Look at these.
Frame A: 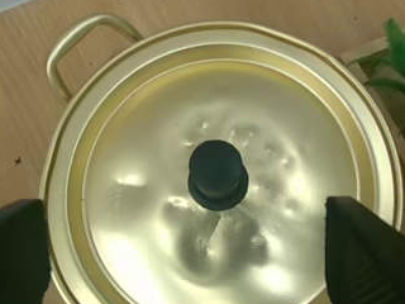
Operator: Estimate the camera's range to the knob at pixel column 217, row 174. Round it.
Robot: 0.21 metres.
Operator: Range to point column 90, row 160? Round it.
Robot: 0.25 metres.
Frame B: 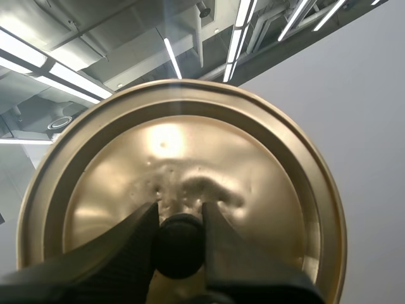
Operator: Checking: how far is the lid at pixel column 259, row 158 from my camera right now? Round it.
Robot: 0.14 metres.
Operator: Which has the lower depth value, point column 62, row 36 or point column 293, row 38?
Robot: Point column 62, row 36.
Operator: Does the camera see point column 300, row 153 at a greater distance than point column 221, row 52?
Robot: No.
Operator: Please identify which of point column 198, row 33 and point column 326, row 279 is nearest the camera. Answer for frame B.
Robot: Point column 326, row 279.
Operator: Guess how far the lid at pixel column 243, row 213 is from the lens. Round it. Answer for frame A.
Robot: 0.23 metres.
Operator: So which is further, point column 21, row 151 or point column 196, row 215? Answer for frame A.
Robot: Point column 21, row 151.
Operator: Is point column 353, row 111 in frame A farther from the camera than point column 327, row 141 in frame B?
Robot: No.
